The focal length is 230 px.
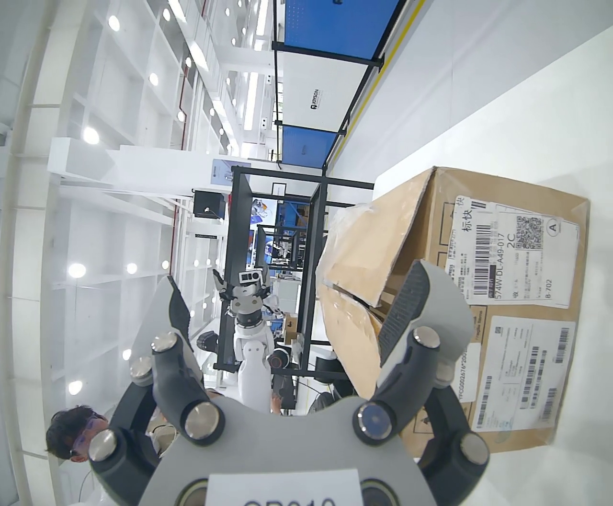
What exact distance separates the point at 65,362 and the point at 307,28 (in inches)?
183.94

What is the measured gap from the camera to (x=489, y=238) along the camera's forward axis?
17.0cm

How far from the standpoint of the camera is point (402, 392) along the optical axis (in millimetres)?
62

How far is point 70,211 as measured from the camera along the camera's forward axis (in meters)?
2.779

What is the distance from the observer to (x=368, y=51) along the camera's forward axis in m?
2.201

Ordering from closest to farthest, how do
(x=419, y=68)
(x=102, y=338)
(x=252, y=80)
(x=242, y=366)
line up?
(x=242, y=366) → (x=419, y=68) → (x=102, y=338) → (x=252, y=80)

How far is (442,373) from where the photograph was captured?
0.072 meters

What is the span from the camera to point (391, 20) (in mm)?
1893

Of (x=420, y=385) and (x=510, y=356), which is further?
(x=510, y=356)

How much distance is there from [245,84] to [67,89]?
3.849m

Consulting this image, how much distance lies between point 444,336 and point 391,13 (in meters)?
2.806

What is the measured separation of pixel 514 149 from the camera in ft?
0.874

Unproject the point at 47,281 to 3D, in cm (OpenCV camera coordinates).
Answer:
(-282.5, 33.7, 239.3)

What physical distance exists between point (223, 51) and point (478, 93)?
5540 mm

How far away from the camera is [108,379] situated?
3421 mm

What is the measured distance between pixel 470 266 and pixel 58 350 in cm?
416.9

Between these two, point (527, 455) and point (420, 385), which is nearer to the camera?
point (420, 385)

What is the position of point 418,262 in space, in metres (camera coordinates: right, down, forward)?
(0.046, 0.005, 0.092)

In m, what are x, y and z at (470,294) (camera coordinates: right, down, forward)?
(0.124, 0.033, 0.169)

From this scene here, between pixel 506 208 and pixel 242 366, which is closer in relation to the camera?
pixel 506 208

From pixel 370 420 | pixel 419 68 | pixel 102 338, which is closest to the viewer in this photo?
pixel 370 420

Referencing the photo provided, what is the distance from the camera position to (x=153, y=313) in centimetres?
9.2

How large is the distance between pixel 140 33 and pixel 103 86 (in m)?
1.290
